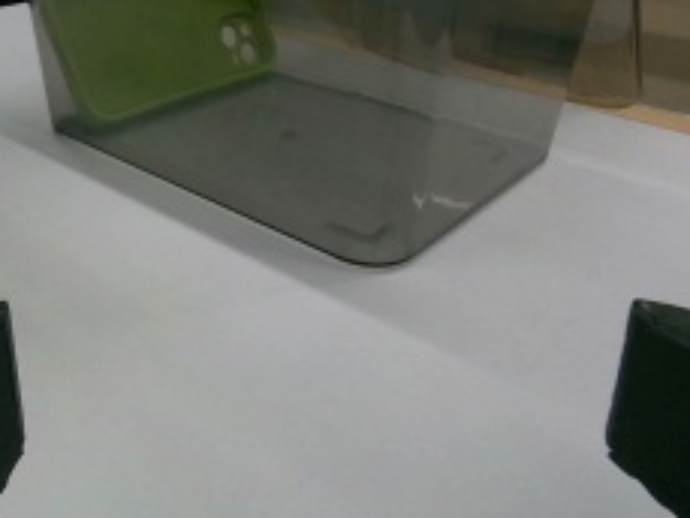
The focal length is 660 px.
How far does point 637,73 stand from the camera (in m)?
0.417

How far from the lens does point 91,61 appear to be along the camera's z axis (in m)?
0.295

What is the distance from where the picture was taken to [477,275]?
25.5cm

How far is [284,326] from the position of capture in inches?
8.56

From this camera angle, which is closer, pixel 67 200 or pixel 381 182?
pixel 381 182

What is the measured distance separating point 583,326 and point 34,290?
0.191 metres

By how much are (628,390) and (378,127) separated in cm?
14.3

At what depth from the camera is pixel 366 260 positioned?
24.9 centimetres

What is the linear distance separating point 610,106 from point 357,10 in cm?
27.8

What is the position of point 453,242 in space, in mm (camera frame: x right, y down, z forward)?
(43, -6, 274)

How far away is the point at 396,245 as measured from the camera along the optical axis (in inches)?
9.76

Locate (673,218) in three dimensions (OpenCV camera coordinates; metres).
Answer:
(0.142, -0.017, 0.307)

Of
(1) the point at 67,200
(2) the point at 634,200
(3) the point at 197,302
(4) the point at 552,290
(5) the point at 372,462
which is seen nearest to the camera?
(5) the point at 372,462

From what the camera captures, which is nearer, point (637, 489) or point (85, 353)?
point (637, 489)

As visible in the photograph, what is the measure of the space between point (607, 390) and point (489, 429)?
0.140ft

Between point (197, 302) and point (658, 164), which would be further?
point (658, 164)

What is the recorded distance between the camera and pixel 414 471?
17.2cm

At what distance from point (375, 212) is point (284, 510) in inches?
4.55

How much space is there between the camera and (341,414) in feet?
0.612

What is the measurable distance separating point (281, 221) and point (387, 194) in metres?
0.048

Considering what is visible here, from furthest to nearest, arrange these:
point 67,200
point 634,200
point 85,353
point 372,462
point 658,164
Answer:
point 658,164 → point 634,200 → point 67,200 → point 85,353 → point 372,462

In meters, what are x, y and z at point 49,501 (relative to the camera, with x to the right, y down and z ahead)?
(-0.073, 0.060, 0.151)

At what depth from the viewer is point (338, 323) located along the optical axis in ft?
0.729
